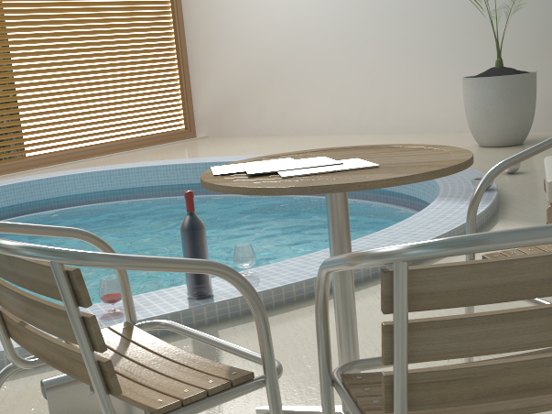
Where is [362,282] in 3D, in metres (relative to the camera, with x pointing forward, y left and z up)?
(3.57, -0.38, -0.33)

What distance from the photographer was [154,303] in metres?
3.25

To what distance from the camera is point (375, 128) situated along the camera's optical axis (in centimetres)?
953

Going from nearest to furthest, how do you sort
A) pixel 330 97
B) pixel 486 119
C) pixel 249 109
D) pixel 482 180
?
pixel 482 180
pixel 486 119
pixel 330 97
pixel 249 109

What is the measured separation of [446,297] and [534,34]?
7545 millimetres

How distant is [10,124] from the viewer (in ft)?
30.7

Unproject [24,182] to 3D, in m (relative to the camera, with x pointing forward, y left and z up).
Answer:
(7.65, 2.39, 0.23)

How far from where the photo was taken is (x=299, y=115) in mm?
10183

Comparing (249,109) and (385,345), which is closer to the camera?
(385,345)

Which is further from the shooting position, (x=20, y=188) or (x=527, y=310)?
(x=20, y=188)

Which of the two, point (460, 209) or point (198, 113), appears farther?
point (198, 113)

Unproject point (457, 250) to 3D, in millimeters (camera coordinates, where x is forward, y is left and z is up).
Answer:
(1151, -255, -62)

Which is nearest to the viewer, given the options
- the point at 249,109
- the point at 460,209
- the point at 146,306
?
the point at 146,306

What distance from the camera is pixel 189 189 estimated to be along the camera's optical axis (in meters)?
8.02

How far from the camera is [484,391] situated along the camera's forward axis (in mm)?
1318

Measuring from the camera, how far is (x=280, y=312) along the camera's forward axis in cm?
325

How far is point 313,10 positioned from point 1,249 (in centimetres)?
872

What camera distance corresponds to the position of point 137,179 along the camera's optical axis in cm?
797

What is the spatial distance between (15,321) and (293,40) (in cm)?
860

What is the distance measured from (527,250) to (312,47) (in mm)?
7705

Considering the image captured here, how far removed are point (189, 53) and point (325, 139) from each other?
2.73 meters

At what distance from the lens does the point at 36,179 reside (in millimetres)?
7716

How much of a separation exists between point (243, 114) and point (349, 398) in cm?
936
